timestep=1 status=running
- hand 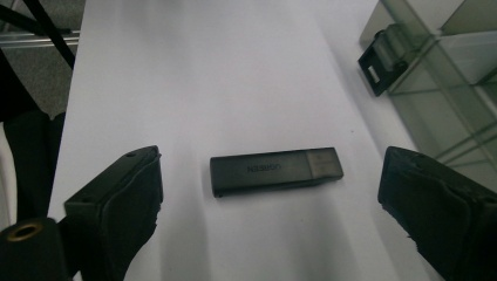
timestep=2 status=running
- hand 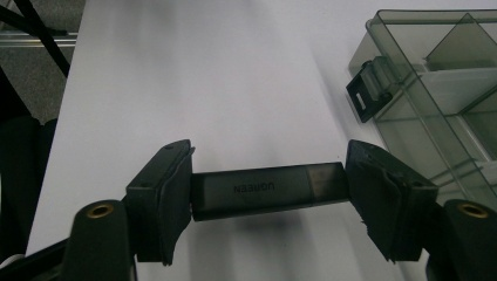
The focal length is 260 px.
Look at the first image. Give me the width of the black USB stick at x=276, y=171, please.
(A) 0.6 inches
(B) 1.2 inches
(A)
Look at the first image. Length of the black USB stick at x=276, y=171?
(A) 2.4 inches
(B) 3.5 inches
(A)
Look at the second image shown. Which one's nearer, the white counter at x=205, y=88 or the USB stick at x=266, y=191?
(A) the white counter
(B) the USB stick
(B)
